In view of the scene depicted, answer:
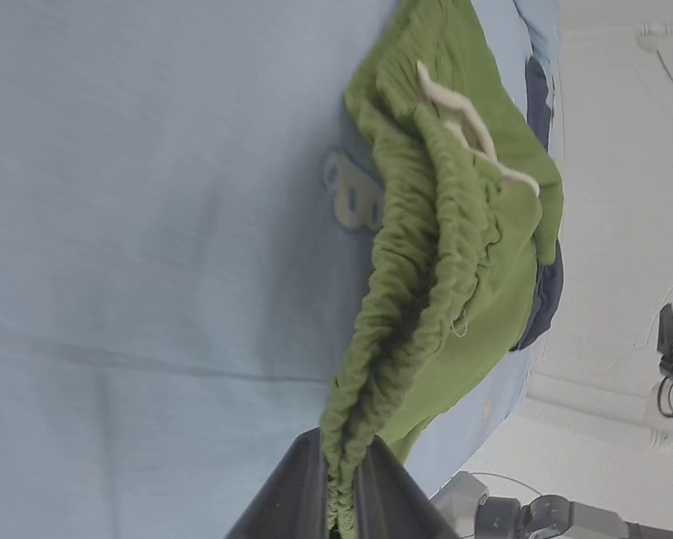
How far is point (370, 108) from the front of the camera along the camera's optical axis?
0.124 m

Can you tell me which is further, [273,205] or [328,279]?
[328,279]

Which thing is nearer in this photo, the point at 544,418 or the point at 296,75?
the point at 296,75

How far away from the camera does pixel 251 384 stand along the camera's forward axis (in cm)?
10.8

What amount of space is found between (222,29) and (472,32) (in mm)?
227

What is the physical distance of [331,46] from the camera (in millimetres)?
117

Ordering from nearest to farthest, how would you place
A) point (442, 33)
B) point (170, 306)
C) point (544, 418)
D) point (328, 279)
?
1. point (170, 306)
2. point (328, 279)
3. point (442, 33)
4. point (544, 418)

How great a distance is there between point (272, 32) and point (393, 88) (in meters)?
0.062

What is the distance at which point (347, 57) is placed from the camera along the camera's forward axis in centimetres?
12.5

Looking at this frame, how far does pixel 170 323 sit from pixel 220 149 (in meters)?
0.058

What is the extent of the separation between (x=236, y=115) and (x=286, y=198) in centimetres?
3.5

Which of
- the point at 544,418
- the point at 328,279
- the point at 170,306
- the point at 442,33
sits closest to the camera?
the point at 170,306

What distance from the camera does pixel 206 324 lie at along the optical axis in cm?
9.3

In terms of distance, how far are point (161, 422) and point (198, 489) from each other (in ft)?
0.120

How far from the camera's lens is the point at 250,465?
10.9 cm

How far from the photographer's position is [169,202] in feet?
0.264

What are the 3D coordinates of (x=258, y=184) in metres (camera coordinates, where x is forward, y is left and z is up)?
(0.102, 0.028, 0.030)

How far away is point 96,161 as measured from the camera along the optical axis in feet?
0.209

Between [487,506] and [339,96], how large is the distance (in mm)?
544

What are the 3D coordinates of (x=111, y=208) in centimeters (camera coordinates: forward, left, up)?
(6.9, 6.2, 1.7)

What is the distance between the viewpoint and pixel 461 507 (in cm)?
34.5

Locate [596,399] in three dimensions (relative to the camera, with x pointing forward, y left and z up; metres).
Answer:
(0.606, -0.718, -0.354)

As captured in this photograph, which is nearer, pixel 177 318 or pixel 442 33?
pixel 177 318
